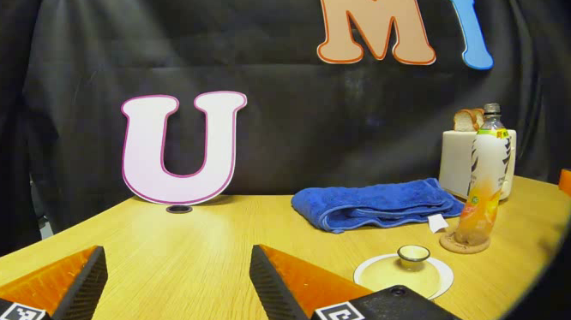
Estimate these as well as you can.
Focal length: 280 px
### Between the desk near [189, 245] and the spot at [289, 287], which is further from where the shot was taken?
the desk near [189, 245]

### Find out if the spot at [228, 102] is farther than 47 in from the camera
Return a boolean.
false

### Tell me the distance from the viewpoint to the spot at [278, 180].
28.8 in

### Depth estimate for the spot at [394, 220], please.
18.9 in

